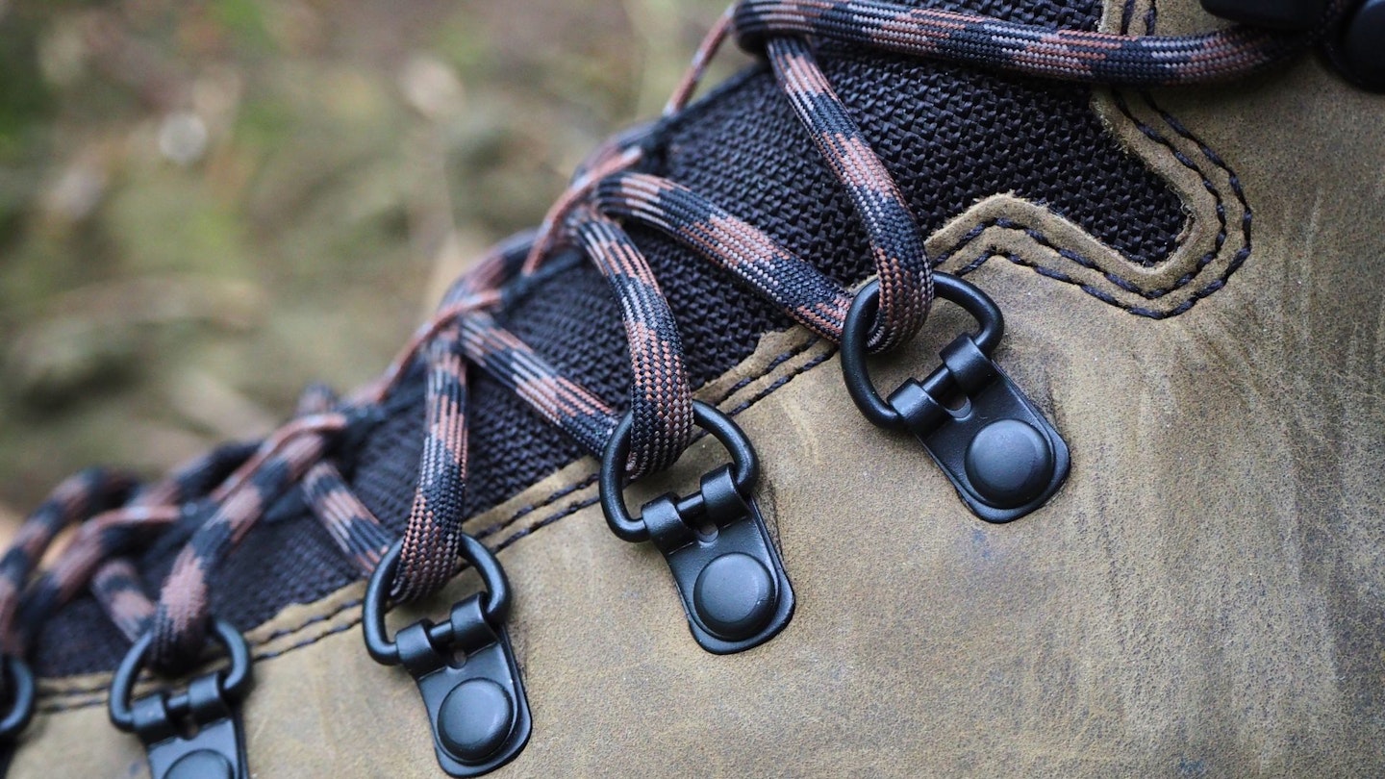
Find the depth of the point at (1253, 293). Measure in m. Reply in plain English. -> The distance between the camera and the point at (1253, 293) comes out to 0.165 metres.
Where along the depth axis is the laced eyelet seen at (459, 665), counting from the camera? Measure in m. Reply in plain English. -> Measured from the camera, the laced eyelet seen at (459, 665) is 0.179 metres away.
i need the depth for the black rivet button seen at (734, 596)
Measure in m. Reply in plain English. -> Seen from the camera, the black rivet button seen at (734, 596) lies at a depth of 0.169 metres.
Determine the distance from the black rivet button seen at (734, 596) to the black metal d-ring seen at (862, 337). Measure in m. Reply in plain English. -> From the black rivet button seen at (734, 596) to the black metal d-ring seen at (862, 337) it is 0.028 metres.
